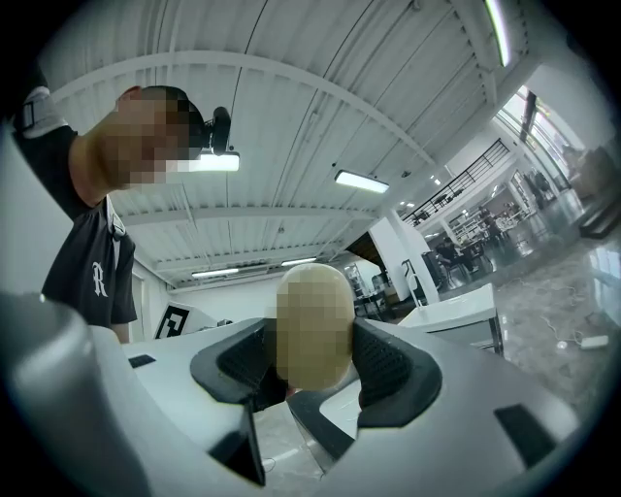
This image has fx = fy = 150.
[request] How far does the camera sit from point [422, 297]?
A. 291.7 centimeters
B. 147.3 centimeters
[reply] A
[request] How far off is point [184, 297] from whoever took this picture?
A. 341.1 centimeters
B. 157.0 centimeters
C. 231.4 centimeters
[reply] A
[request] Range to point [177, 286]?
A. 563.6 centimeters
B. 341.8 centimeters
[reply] B
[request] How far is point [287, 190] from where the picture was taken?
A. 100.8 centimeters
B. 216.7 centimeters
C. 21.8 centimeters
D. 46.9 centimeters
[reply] B
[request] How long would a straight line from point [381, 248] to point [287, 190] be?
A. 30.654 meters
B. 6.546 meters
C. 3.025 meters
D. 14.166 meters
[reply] C
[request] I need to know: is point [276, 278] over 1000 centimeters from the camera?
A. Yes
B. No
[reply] B
